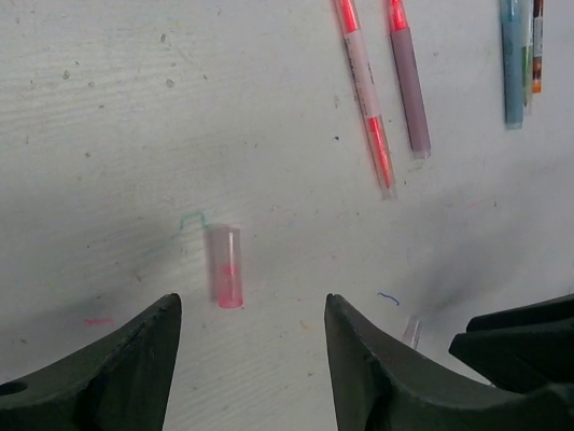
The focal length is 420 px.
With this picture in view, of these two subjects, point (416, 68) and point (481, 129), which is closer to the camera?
point (416, 68)

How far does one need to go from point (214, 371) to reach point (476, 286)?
0.764 feet

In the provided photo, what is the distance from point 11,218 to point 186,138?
0.257ft

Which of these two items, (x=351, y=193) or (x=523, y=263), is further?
(x=523, y=263)

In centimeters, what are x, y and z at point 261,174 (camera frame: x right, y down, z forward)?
(-1.3, -2.1, 21.7)

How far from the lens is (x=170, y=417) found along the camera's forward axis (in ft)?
0.657

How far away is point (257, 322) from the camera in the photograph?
0.735ft

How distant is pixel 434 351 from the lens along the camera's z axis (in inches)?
12.53

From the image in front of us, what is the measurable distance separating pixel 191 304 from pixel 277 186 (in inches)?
2.94

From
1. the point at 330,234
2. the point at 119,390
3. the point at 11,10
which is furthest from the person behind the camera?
the point at 330,234

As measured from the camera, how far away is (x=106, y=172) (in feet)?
0.572

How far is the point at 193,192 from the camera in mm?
197

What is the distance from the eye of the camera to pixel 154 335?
11.0cm

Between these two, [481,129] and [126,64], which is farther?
[481,129]

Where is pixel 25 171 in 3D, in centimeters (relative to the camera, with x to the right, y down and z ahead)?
(-10.0, -1.7, 15.8)

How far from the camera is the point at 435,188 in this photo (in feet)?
0.980

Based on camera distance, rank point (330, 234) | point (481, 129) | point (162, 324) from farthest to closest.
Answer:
1. point (481, 129)
2. point (330, 234)
3. point (162, 324)

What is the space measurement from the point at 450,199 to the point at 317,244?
126mm

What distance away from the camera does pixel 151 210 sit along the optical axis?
0.186m

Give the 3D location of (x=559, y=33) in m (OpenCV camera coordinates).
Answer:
(0.238, -0.159, 0.375)

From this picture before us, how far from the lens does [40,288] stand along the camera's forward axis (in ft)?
0.537

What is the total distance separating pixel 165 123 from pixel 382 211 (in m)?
0.148

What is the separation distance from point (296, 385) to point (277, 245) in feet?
0.284
